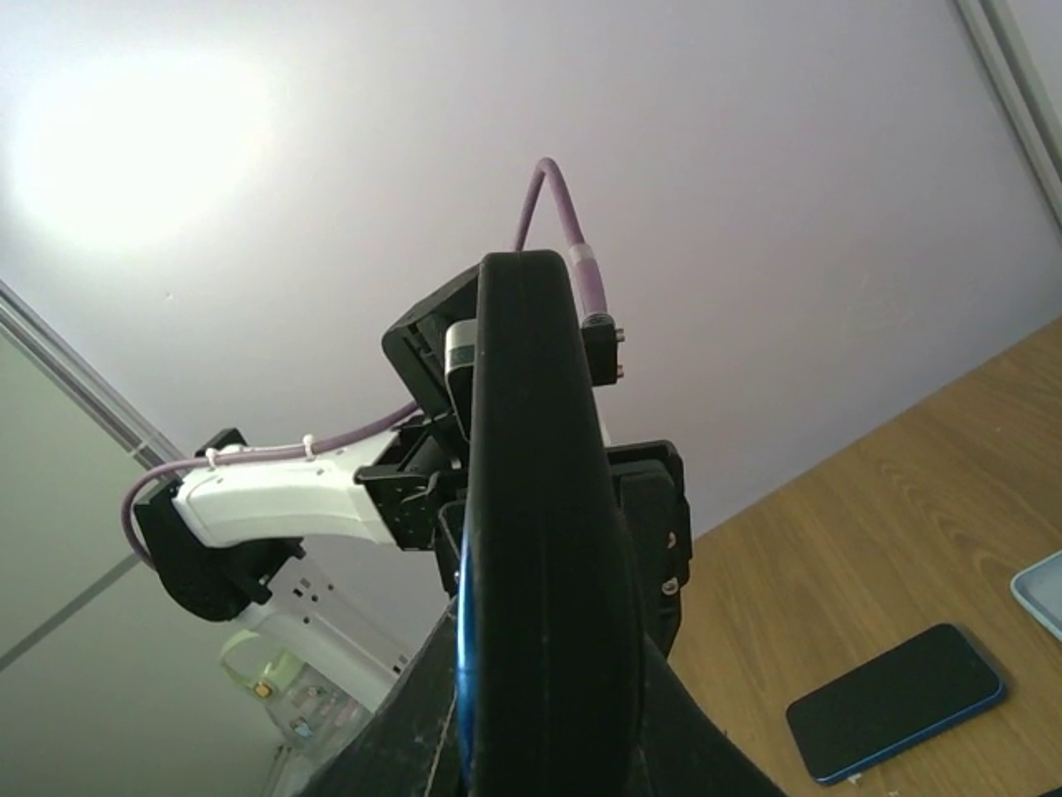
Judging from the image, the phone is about 6 in long.
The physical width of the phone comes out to 3 in.
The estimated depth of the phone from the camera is 18 in.
